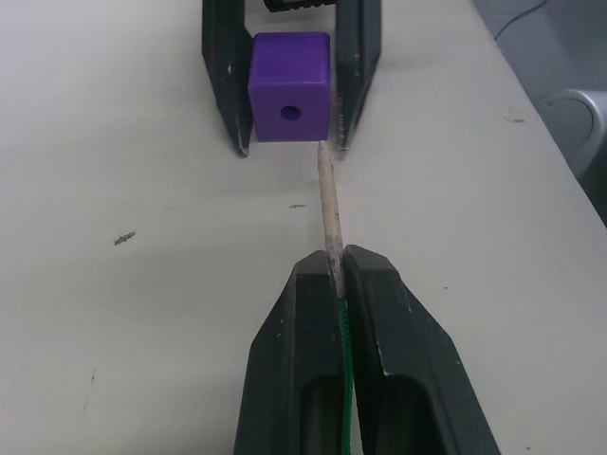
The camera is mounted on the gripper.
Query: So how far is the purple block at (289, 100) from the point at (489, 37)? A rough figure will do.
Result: About 114 mm
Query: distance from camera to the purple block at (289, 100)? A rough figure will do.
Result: About 128 mm
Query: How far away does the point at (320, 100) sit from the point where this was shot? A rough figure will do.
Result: About 128 mm
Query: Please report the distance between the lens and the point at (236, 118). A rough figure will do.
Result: About 134 mm
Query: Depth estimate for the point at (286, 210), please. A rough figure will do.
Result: About 127 mm
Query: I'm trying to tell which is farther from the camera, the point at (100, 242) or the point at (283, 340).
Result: The point at (100, 242)
